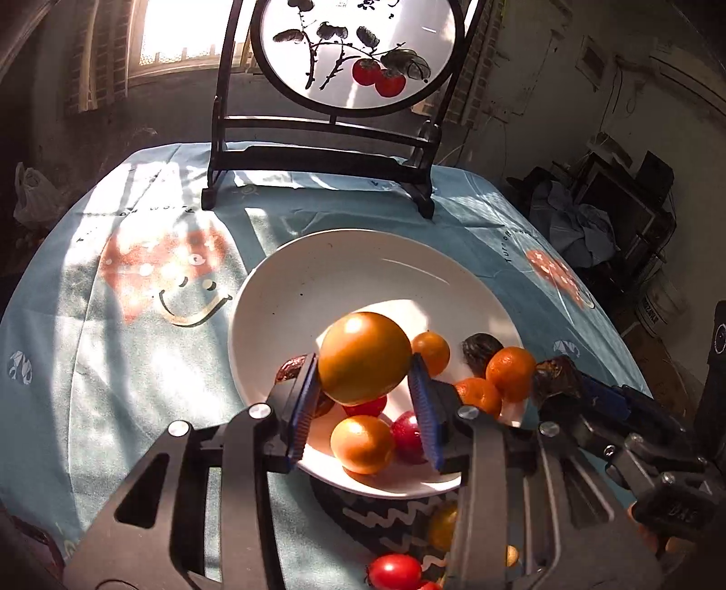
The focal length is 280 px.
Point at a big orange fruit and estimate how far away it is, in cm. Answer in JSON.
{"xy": [364, 357], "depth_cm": 10.3}
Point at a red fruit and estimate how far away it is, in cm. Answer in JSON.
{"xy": [409, 438], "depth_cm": 15.3}
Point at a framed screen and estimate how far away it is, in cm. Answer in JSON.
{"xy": [318, 159], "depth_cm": 40.4}
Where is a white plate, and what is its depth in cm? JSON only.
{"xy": [291, 291], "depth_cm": 24.9}
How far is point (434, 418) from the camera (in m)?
0.079
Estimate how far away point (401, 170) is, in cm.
45.0
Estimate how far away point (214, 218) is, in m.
0.302
